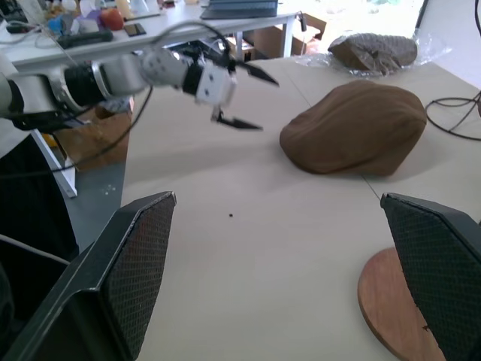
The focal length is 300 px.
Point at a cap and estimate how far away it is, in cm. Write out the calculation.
Location: (353, 128)
Endpoints: (287, 125), (423, 130)
Apparent size = sqrt((423 - 287)^2 + (130 - 125)^2) = 136 px
Actual size: about 22.1 cm
Depth = focal length * actual size / apparent size = 300 * 22.1 / 136 = 48.8 cm
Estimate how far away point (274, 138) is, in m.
0.569
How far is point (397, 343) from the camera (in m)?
0.294
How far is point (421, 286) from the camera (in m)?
0.079
